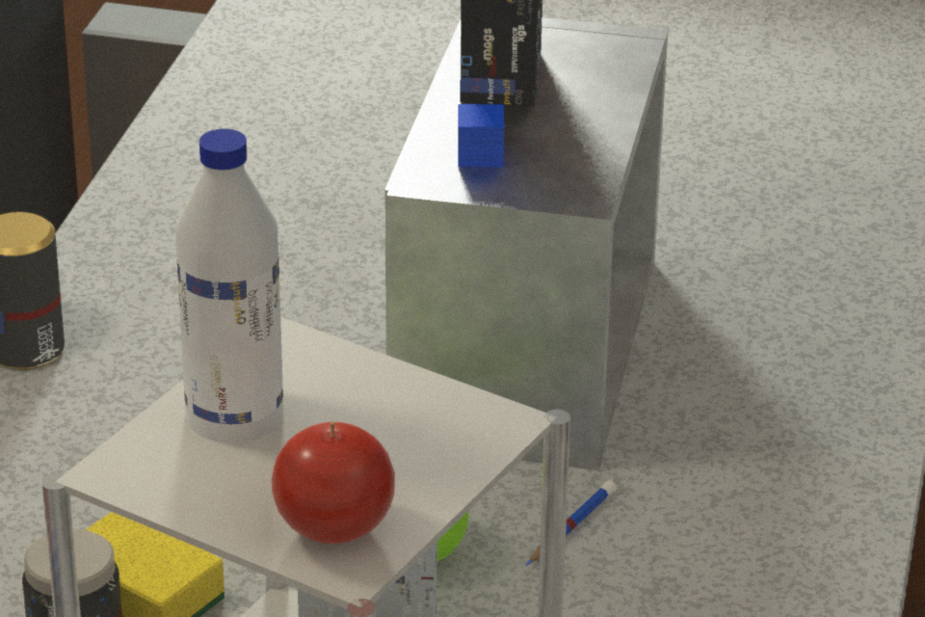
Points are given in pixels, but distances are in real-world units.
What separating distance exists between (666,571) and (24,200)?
4.424 ft

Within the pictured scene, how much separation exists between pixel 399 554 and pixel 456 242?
0.458 m

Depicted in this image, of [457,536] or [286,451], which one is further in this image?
[457,536]

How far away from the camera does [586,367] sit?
2.153 m

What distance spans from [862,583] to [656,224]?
0.477 m

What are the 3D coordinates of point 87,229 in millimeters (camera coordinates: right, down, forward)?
(-346, -72, 2508)

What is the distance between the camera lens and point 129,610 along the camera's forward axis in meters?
2.025

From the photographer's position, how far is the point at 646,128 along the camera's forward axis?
237.6cm

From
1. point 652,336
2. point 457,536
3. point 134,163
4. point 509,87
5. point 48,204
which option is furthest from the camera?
point 48,204

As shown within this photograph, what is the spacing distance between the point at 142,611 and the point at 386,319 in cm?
32.2

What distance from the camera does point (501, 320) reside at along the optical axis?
7.036ft

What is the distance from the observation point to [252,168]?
260.6cm

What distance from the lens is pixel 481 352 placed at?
7.103 ft

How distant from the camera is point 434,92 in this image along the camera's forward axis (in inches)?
88.31

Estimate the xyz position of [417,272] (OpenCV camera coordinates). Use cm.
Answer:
(-3.5, -2.8, 213.6)

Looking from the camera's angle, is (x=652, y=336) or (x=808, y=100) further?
(x=808, y=100)

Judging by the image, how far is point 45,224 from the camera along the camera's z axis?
2283mm
